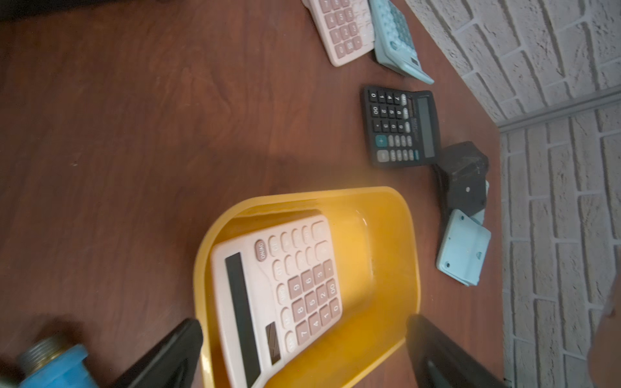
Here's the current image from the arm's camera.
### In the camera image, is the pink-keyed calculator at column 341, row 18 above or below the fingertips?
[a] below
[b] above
b

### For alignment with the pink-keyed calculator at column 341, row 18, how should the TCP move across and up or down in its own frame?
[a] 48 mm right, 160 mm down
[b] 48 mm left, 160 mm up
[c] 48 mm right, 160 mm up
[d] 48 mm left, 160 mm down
c

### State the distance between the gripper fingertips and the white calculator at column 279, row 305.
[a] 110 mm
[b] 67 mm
a

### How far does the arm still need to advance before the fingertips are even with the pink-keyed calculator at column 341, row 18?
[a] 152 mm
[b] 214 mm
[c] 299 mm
c

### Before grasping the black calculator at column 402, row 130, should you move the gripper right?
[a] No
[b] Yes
b

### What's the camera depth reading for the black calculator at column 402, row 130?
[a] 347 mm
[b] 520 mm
a

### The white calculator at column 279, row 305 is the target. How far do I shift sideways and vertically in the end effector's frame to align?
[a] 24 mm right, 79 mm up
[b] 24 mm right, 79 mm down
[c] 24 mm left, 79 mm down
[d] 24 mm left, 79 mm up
c

